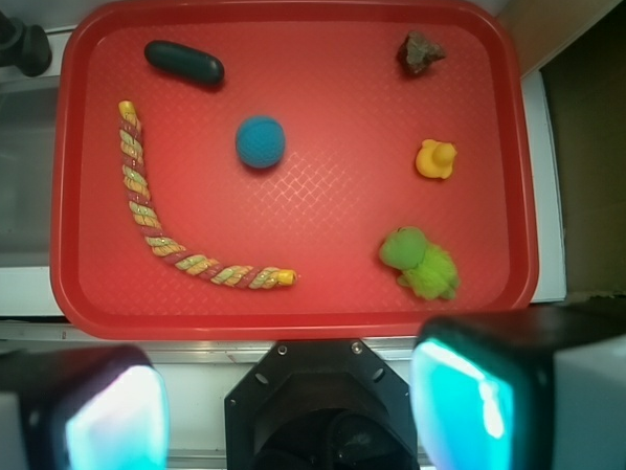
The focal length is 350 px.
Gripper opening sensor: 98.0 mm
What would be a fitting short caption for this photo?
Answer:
Small assorted objects on a tray
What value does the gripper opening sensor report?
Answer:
98.0 mm
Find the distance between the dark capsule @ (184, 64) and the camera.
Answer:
26.5 centimetres
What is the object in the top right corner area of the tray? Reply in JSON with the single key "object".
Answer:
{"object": "brown rock"}
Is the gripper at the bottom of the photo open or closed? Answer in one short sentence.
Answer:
The gripper is open.
